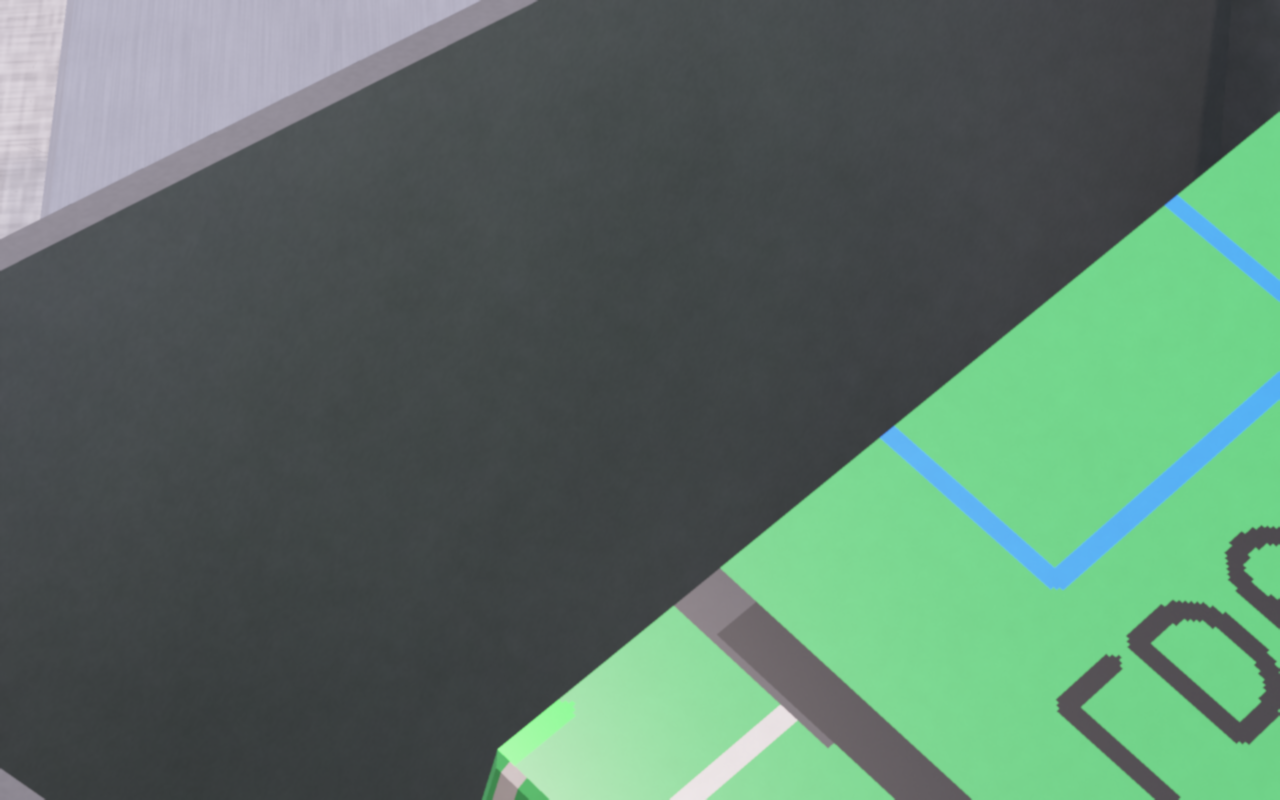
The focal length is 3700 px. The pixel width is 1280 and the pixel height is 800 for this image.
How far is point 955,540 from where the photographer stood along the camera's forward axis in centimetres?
29.8

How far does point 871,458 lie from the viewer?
30.1cm

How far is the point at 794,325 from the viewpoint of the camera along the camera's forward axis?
0.458 m

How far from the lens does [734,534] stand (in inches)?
18.34

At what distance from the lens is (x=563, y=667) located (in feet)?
1.475

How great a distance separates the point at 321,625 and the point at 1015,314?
0.410 ft

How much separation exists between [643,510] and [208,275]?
0.089 m

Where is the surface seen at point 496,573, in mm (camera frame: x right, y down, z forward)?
(-17, 20, 432)

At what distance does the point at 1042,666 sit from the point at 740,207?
0.511 ft

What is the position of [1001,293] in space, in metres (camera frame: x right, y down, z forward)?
(0.048, -0.014, 0.491)

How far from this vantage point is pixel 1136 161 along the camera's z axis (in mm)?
503

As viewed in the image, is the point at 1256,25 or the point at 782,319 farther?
the point at 1256,25

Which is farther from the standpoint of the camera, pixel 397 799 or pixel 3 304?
pixel 397 799

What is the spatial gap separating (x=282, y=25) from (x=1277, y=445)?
0.469 metres

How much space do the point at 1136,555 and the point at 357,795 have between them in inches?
5.98

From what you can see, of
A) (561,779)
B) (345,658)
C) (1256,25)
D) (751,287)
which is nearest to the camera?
(561,779)

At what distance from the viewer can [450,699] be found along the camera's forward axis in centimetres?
43.5

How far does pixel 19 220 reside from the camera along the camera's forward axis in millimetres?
2215

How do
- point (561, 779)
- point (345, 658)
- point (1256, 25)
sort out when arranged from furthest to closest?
point (1256, 25) → point (345, 658) → point (561, 779)

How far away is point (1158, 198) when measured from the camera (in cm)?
51.1

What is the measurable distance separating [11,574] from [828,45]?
0.409 ft

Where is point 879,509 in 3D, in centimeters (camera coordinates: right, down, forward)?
(1.9, 0.9, 29.8)
